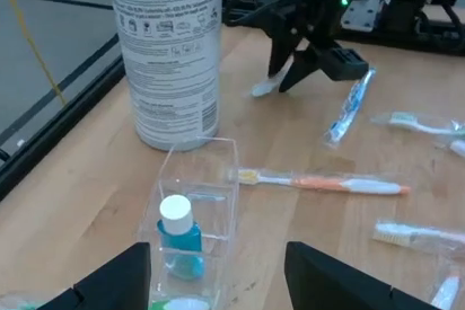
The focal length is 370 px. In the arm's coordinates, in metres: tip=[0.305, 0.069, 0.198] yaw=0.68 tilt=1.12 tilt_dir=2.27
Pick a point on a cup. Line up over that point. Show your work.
Cup: pixel (196, 238)
Spot straight below the gripper: below the image
Gap right in the image ~ -0.004 m
Gap up in the image ~ 0.109 m
Image right, in the arm's axes = (cos(yaw), sin(yaw)) = (cos(0.68), sin(0.68)) = (0.778, 0.629)
Image up, in the arm's axes = (-sin(yaw), cos(yaw)) = (-0.629, 0.778)
Move = gap right * image right + gap up * image up = -0.004 * (0.778, 0.629) + 0.109 * (-0.629, 0.778) = (-0.072, 0.082) m
New position = tip + move = (0.305, 0.069) + (-0.072, 0.082) = (0.233, 0.151) m
Length of the move = sqrt((-0.072)**2 + 0.082**2) = 0.109 m
Lined up before the move (within 0.02 m)? 0.109 >= 0.02, so no
